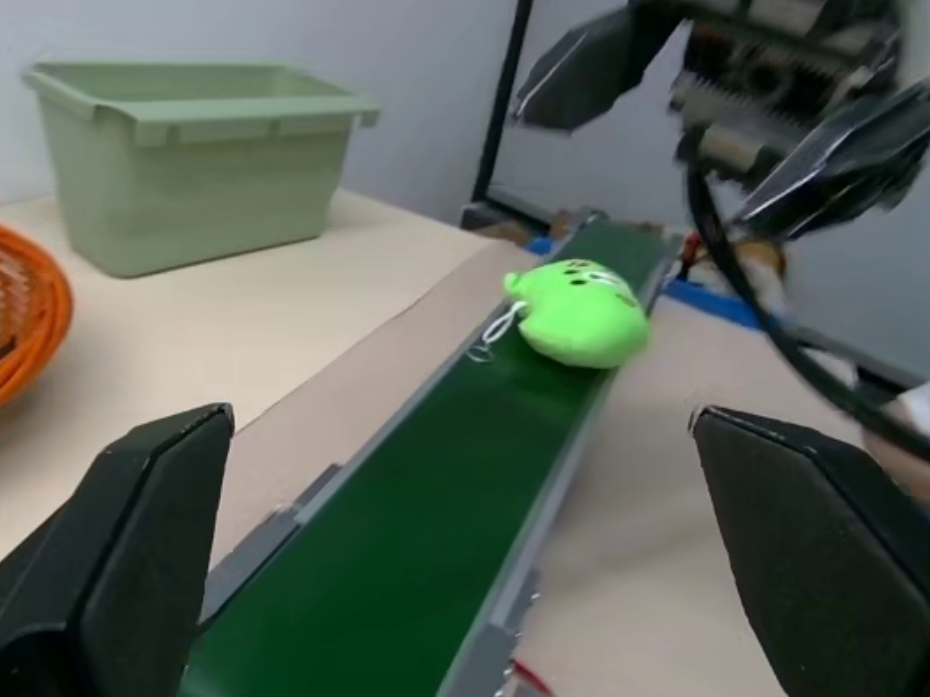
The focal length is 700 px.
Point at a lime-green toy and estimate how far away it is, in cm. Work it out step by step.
Pixel: (585, 320)
Opposite edges: (522, 331), (638, 301)
Apparent size = √((638 − 522)² + (331 − 301)²) = 120 px
Physical size ≈ 6.9 cm
Depth = focal length × physical size ÷ apparent size = 700 × 6.9 ÷ 120 = 40.2 cm
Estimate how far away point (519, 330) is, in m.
0.451
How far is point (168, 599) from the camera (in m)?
0.076
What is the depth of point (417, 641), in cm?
24.0
